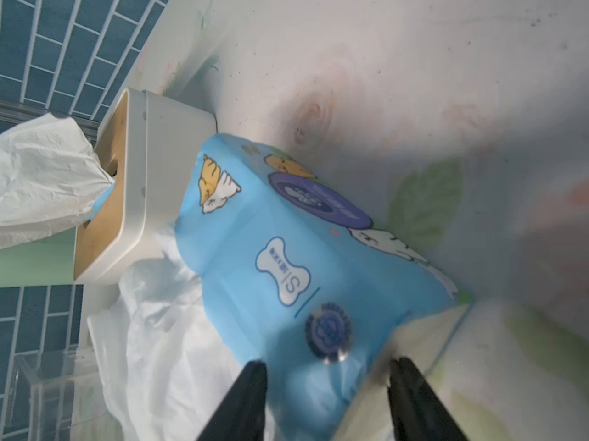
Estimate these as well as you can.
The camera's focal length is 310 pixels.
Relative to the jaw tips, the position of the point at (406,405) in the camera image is lower.
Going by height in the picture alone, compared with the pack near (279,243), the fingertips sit lower.
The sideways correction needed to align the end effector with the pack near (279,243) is 13 millimeters to the left.
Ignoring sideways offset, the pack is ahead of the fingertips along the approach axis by 18 millimeters.
